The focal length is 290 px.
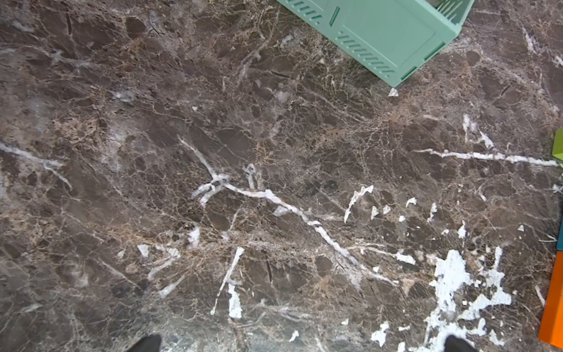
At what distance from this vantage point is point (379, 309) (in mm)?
260

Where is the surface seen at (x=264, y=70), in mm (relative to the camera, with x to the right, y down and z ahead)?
(-15, -89, 272)

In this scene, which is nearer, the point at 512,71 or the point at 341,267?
the point at 341,267

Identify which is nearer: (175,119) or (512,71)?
(175,119)

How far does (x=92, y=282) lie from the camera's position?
0.234 meters

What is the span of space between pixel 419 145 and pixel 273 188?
5.95 inches

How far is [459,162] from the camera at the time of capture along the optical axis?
28.8cm

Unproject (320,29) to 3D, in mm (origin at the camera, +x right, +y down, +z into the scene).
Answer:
(37, -128, 278)

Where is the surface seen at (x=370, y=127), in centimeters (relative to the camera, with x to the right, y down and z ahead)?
(8.6, -4.3, 28.0)

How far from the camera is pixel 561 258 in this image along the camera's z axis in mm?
281

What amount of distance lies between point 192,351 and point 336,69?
263mm

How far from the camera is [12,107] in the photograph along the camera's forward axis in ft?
0.798

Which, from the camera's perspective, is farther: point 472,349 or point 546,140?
point 546,140

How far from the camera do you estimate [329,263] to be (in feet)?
0.849

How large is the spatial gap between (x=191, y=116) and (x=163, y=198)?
6.8cm

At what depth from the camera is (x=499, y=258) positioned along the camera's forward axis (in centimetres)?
28.1

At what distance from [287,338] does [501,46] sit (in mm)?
359

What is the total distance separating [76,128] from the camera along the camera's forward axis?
9.72 inches

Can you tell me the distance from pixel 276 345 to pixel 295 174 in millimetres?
138

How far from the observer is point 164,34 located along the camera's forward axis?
26.5cm

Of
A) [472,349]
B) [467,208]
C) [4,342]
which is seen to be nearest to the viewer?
[472,349]

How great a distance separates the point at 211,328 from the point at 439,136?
0.885 ft

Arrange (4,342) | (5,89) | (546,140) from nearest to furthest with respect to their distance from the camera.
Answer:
(4,342) → (5,89) → (546,140)
